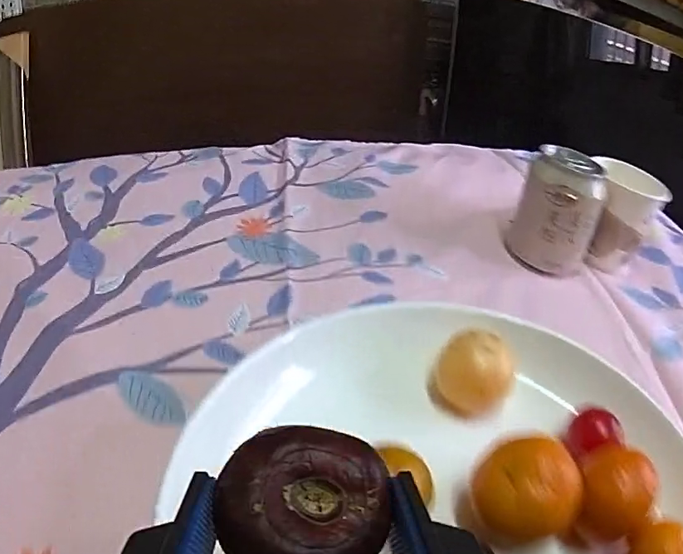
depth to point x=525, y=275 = 38.2 centimetres
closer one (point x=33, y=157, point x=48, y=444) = Point x=48, y=444
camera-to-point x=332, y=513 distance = 10.0 centimetres
